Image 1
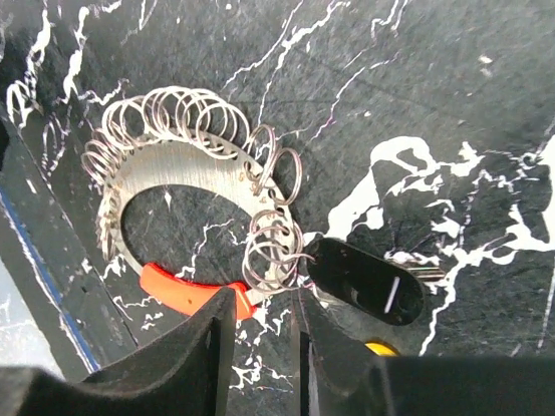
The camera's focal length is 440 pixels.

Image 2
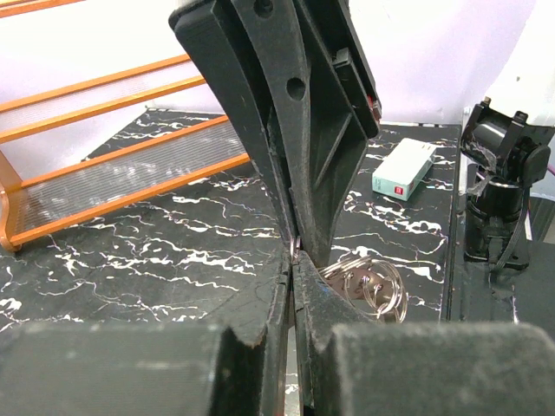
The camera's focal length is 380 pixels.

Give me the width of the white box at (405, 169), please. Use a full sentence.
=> In reality, the white box at (405, 169) is 64mm wide.
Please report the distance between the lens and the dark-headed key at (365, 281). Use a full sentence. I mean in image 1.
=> The dark-headed key at (365, 281) lies at roughly 161mm from the camera.
